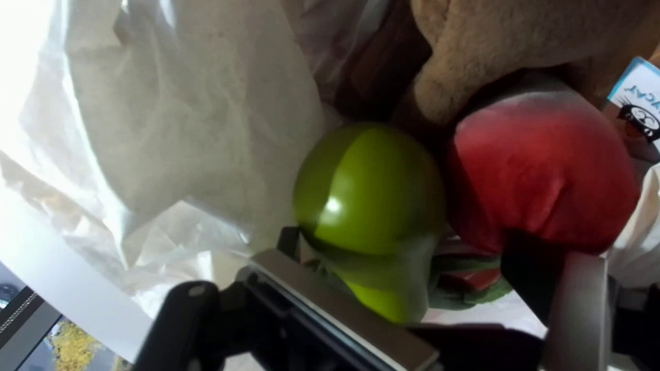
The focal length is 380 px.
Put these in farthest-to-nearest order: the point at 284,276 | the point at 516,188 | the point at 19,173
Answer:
1. the point at 19,173
2. the point at 516,188
3. the point at 284,276

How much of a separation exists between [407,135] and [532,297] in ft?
0.247

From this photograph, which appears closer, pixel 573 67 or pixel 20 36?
pixel 573 67

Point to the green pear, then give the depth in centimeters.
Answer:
(368,190), 13.0 centimeters

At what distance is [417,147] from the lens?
0.142 meters

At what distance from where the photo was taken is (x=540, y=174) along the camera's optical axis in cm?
12.7

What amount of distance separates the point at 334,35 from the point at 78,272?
0.873ft

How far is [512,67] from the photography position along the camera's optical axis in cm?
13.2

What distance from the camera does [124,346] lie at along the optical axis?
13.39 inches

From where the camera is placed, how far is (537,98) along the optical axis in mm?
135

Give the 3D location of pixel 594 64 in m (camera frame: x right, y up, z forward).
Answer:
(0.098, 0.046, 0.141)

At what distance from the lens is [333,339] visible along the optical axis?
0.269 ft

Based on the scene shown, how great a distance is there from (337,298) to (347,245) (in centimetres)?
4.4

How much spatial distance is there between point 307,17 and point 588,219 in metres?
0.139

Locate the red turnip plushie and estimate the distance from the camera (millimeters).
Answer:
[546,164], 126 millimeters

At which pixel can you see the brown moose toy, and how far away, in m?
(494,46), 0.124 m

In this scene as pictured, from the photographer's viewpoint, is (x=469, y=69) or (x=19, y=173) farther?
(x=19, y=173)

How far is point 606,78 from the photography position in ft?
0.469

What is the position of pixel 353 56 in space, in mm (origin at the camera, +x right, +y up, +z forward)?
(10, 62, 179)

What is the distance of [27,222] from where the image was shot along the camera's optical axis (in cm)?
26.8
